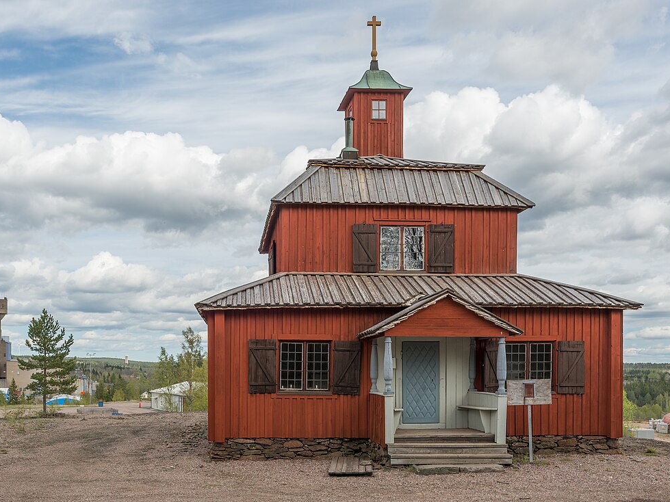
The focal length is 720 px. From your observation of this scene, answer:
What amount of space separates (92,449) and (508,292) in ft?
36.8

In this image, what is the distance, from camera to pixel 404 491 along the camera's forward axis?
12436mm

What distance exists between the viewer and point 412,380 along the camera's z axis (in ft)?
55.4

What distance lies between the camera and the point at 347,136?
2150 centimetres

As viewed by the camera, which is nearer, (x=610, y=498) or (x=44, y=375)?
(x=610, y=498)

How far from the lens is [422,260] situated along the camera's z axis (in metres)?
18.6

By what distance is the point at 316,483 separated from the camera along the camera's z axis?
13.2m

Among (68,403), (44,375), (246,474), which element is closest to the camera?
(246,474)

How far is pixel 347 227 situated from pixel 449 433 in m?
5.71

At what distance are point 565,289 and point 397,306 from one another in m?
4.61

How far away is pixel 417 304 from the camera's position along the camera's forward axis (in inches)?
605

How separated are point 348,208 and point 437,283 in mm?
2950

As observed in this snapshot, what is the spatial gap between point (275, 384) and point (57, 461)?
5314 mm

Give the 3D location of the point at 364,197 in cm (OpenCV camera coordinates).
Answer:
(76, -138, 1846)

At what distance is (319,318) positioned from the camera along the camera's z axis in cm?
1654

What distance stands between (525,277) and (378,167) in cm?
484

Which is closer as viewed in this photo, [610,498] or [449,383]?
[610,498]

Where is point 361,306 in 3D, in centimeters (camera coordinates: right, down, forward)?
(59, 125, 1624)

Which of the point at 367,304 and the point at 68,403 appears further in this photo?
the point at 68,403

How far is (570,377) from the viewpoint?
17.1 metres

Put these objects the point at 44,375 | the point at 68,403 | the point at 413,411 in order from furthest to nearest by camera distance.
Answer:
the point at 68,403 > the point at 44,375 > the point at 413,411

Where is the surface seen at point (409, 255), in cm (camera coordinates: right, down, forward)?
(193, 11, 1861)

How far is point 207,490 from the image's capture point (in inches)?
495
